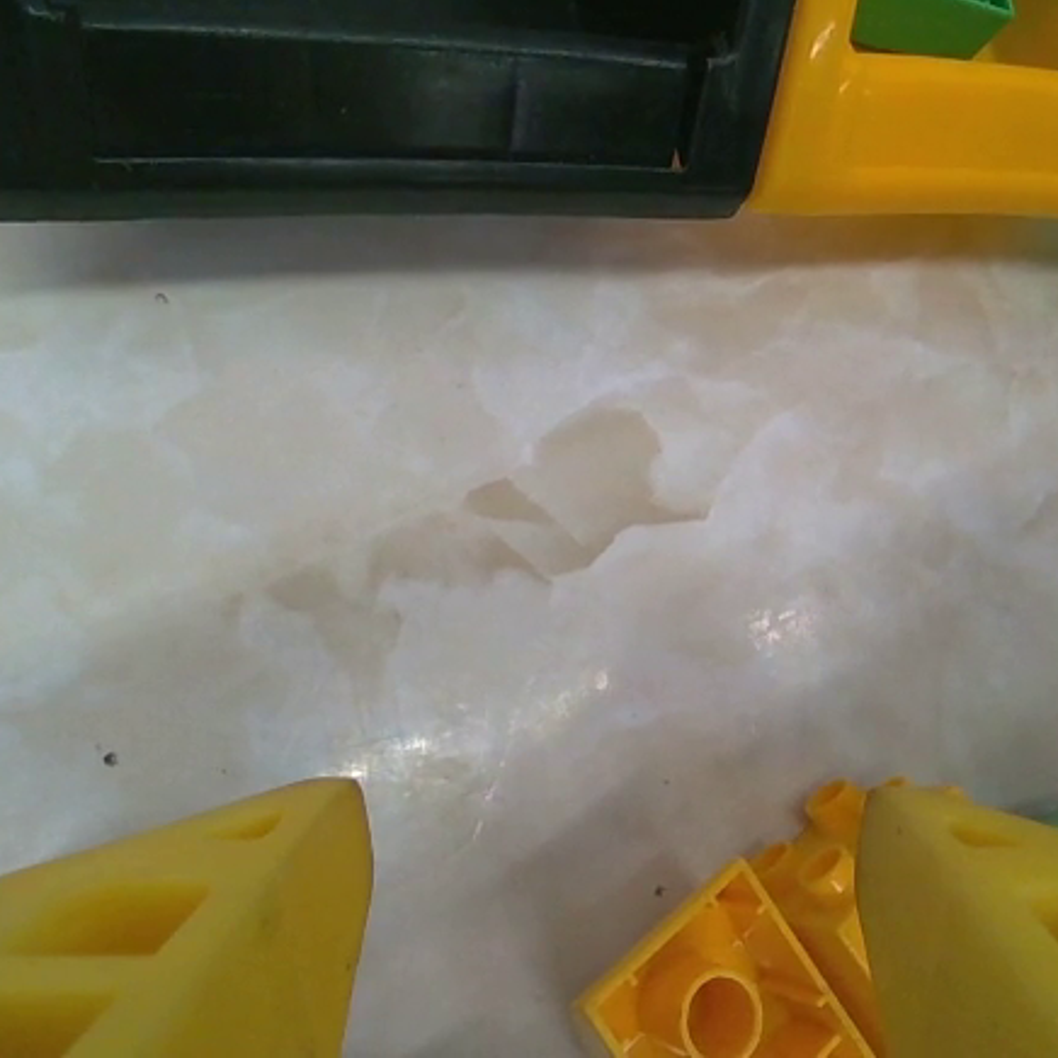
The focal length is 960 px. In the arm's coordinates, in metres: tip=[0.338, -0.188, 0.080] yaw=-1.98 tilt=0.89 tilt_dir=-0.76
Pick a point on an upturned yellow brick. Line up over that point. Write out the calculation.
Upturned yellow brick: at (734, 998)
Spot straight below the gripper: (454, 836)
Error right in the image ~ 0.038 m
Error up in the image ~ -0.022 m
Image right, in the arm's axes = (cos(yaw), sin(yaw)) = (cos(-1.98), sin(-1.98)) = (-0.398, -0.917)
Image up, in the arm's axes = (-sin(yaw), cos(yaw)) = (0.917, -0.398)
Move = error right * image right + error up * image up = 0.038 * (-0.398, -0.917) + (-0.022) * (0.917, -0.398) = (-0.035, -0.026) m
New position = tip + move = (0.338, -0.188) + (-0.035, -0.026) = (0.303, -0.214) m
Length of the move = sqrt((-0.035)**2 + (-0.026)**2) = 0.044 m
Lined up to begin with (within 0.02 m)? 0.044 >= 0.02, so no
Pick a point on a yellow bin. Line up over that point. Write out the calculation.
Yellow bin: at (1037, 98)
Spot straight below the gripper: (454, 836)
Error right in the image ~ 0.096 m
Error up in the image ~ 0.138 m
Image right, in the arm's axes = (cos(yaw), sin(yaw)) = (cos(-1.98), sin(-1.98)) = (-0.398, -0.917)
Image up, in the arm's axes = (-sin(yaw), cos(yaw)) = (0.917, -0.398)
Move = error right * image right + error up * image up = 0.096 * (-0.398, -0.917) + 0.138 * (0.917, -0.398) = (0.088, -0.143) m
New position = tip + move = (0.338, -0.188) + (0.088, -0.143) = (0.426, -0.331) m
Length of the move = sqrt(0.088**2 + (-0.143)**2) = 0.168 m
Lined up to begin with (within 0.02 m)? 0.168 >= 0.02, so no
